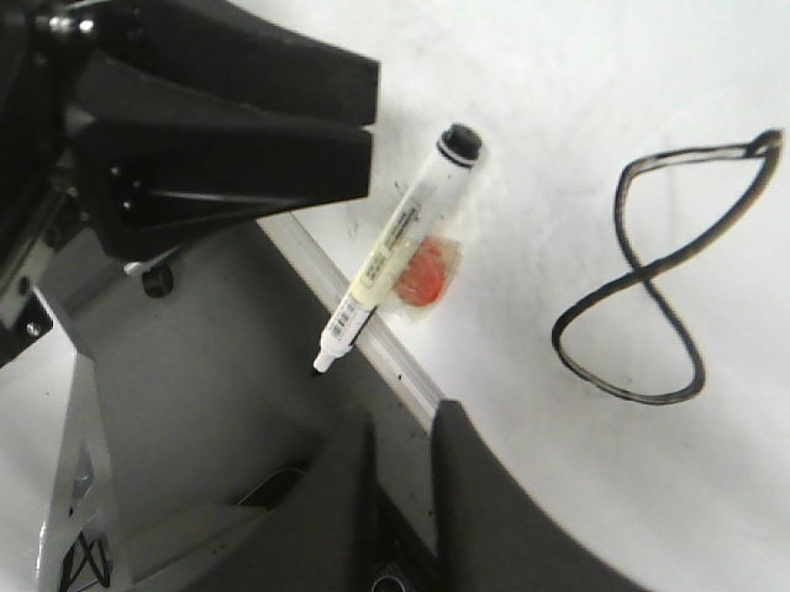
teleop here, will the white marker fit between the pads at 3.5 centimeters open? (Y/N)
Y.
How much distance separates the camera from the white marker, in centimetres? A rough figure will do.
Looks like 22 centimeters.
